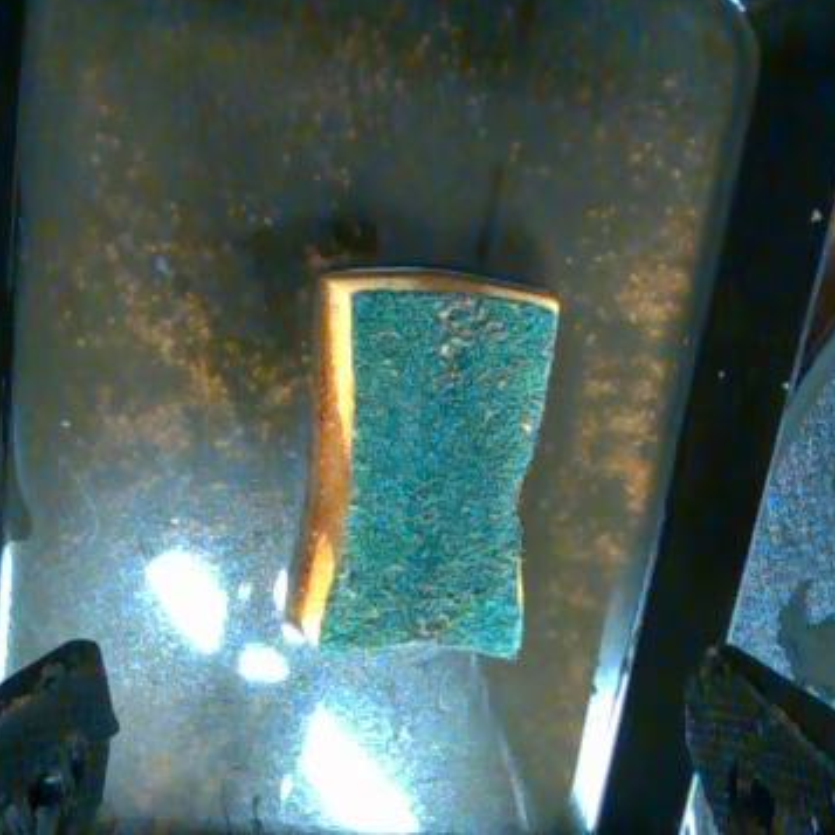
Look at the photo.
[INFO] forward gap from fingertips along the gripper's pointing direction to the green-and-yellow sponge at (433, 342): 8.7 cm
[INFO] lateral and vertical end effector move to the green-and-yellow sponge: right by 0.8 cm / up by 1.3 cm
